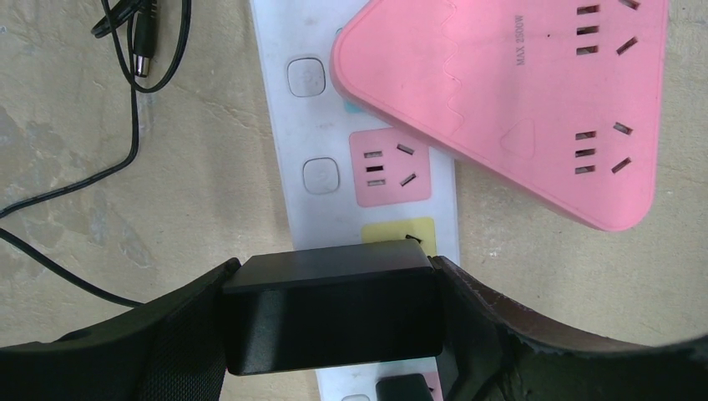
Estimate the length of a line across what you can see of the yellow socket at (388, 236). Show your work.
Actual size ≈ 3.4 cm
Edges: (361, 236), (435, 236)
Size in the image = 435 − 361 = 74 px
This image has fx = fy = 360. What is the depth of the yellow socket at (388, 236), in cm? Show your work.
Distance = focal length × actual size ÷ size in the image = 360 × 3.4 ÷ 74 = 16.5 cm
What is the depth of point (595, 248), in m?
0.20
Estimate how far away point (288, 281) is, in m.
0.11
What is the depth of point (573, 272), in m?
0.20
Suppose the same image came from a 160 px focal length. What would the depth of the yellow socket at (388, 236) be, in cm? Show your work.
Distance = focal length × actual size ÷ size in the image = 160 × 3.4 ÷ 74 = 7.4 cm
